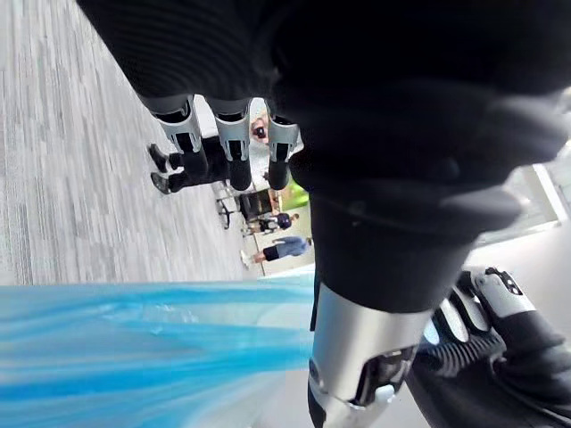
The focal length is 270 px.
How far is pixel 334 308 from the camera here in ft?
0.240

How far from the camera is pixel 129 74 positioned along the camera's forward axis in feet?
0.267

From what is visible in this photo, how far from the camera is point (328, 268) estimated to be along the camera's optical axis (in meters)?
0.072

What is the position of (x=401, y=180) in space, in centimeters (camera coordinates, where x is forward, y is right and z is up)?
(5.6, 2.3, 0.9)

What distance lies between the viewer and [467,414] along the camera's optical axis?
154 mm

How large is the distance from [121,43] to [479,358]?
21.9 cm

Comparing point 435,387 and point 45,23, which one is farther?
point 45,23

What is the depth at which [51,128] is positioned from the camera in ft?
3.675

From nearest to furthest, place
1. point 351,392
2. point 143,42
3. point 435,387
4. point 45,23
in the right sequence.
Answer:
point 143,42
point 351,392
point 435,387
point 45,23

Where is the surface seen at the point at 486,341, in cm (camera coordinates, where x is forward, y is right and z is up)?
(16.1, 11.7, -7.1)

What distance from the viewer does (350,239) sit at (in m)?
0.064

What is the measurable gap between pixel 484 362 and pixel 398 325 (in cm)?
13.5

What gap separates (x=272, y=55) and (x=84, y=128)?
5.563 feet

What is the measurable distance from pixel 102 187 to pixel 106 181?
2.82 inches

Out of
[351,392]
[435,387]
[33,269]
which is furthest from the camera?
[33,269]

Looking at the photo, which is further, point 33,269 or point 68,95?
point 68,95

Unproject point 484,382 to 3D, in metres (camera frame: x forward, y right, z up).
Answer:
(0.155, 0.111, -0.093)

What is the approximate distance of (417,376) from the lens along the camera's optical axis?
0.532ft

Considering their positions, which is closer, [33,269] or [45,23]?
[33,269]

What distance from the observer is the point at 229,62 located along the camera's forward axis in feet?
0.215

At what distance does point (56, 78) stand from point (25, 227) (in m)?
0.768

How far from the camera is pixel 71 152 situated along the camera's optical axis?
121.6cm

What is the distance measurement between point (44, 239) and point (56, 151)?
403mm
